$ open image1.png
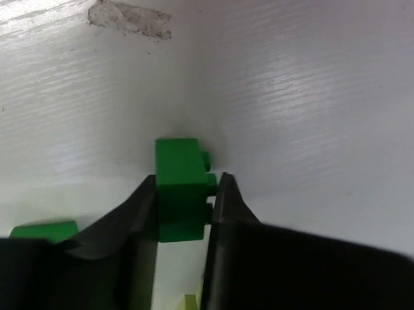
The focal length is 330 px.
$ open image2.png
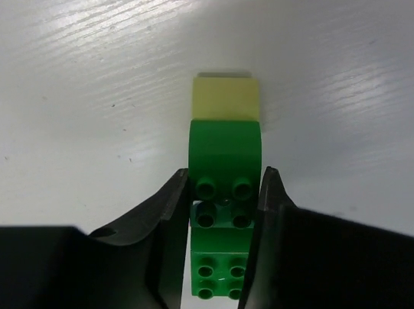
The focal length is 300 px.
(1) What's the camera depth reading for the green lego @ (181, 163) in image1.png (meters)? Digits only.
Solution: 0.133
